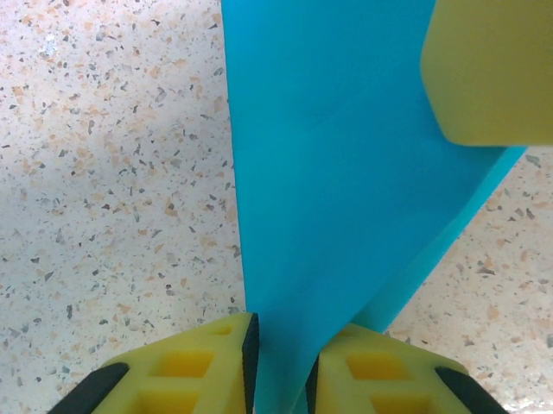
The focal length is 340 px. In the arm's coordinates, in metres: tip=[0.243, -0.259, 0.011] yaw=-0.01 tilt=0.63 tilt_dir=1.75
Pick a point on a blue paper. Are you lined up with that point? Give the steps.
Blue paper: at (356, 193)
Where the gripper would land if lowered straight down: (281, 329)
Gap right in the image: about 0.021 m
Gap up in the image: about 0.036 m
Image right, in the arm's axes = (cos(yaw), sin(yaw)) = (cos(-0.01), sin(-0.01)) = (1.000, -0.010)
Image up, in the arm's axes = (-sin(yaw), cos(yaw)) = (0.010, 1.000)
Move = gap right * image right + gap up * image up = 0.021 * (1.000, -0.010) + 0.036 * (0.010, 1.000) = (0.021, 0.036) m
Goal = tip + move = (0.243, -0.259) + (0.021, 0.036) = (0.264, -0.223) m
Distance to move = sqrt(0.021^2 + 0.036^2) = 0.042 m
Lined up (within 0.02 m)? 0.042 >= 0.02, so no
